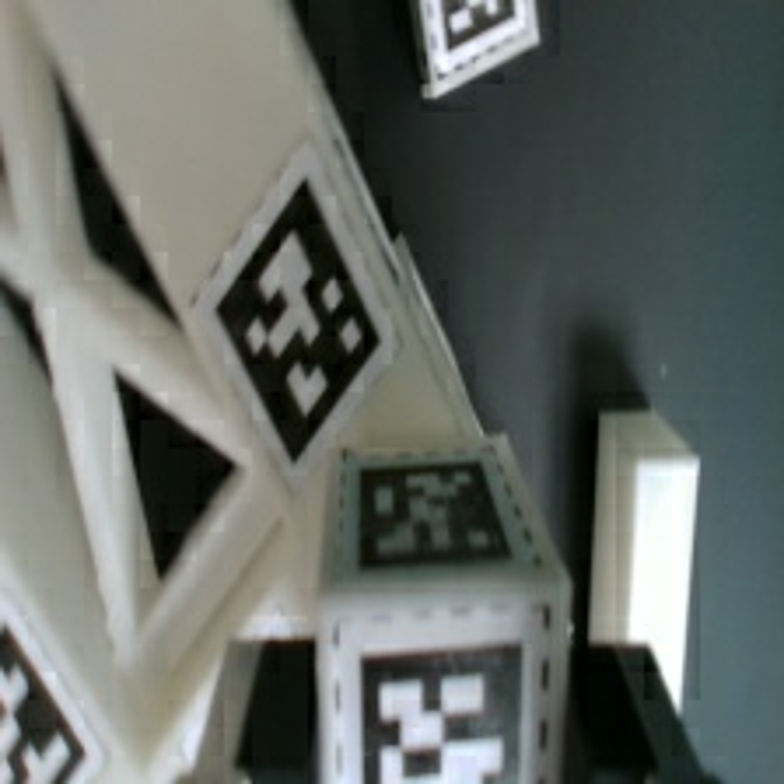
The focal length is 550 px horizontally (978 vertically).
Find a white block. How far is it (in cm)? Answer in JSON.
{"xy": [645, 477], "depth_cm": 17.9}
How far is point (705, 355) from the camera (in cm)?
20.9
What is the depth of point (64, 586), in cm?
11.1
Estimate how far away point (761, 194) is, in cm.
20.0
